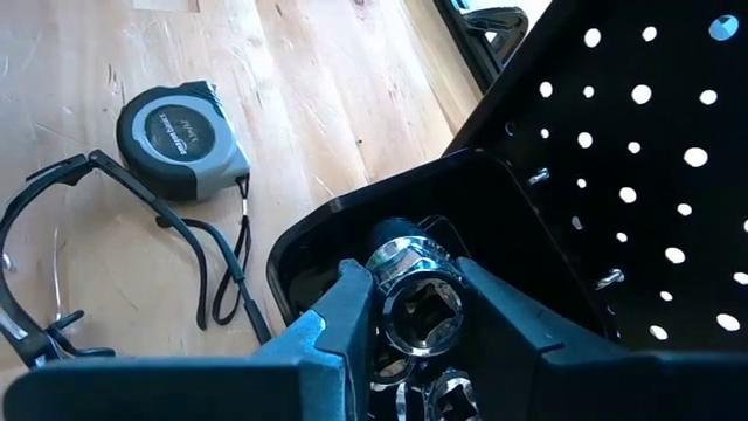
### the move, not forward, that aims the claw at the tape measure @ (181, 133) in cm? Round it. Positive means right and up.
[-12, 2]

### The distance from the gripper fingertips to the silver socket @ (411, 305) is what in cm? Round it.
2

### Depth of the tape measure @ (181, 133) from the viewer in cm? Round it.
20

